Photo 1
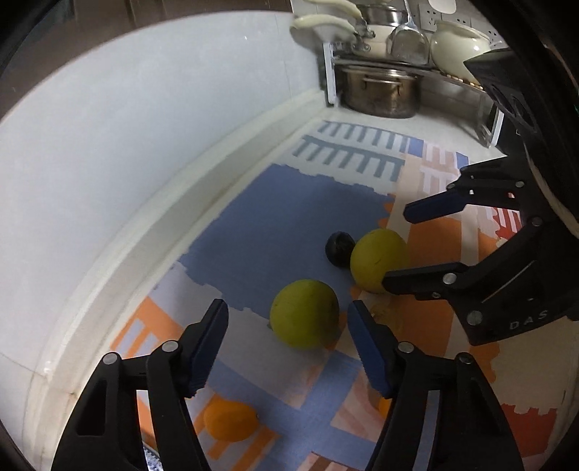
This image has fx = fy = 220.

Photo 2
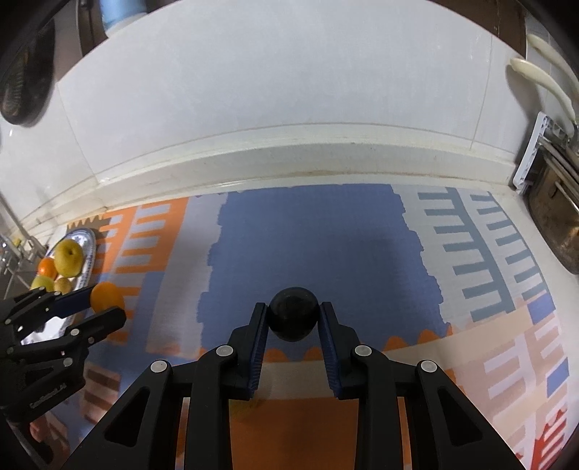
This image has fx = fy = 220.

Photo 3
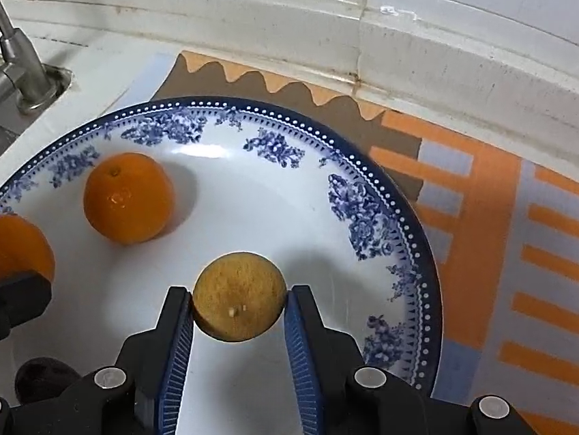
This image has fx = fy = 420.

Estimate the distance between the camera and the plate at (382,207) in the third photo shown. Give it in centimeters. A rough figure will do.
Close to 17 centimetres.
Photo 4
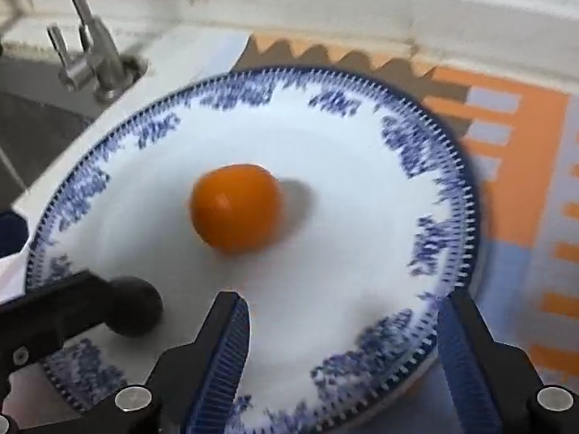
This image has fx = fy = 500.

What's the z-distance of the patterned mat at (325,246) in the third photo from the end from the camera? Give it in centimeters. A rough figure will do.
Roughly 19 centimetres from the viewpoint.
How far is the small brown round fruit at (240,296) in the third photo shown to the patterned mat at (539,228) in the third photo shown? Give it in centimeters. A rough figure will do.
The distance is about 15 centimetres.
